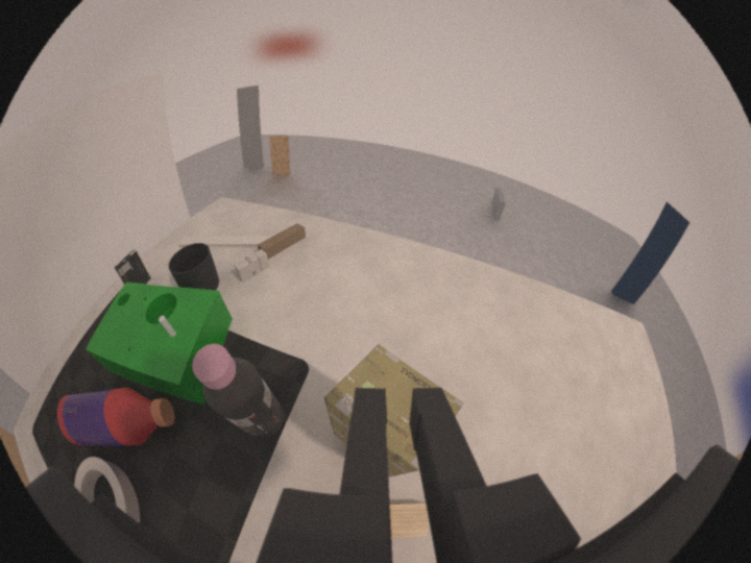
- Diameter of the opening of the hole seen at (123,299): 2.6 cm
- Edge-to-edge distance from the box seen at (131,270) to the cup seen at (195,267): 9.9 cm
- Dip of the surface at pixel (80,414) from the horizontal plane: 13°
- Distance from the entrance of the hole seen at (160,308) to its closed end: 2.8 cm
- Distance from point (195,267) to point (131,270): 17.2 cm
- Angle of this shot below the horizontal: 44°
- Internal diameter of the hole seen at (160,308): 5.3 cm
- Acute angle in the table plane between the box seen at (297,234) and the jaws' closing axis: 54°
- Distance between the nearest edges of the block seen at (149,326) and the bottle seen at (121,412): 1.4 cm
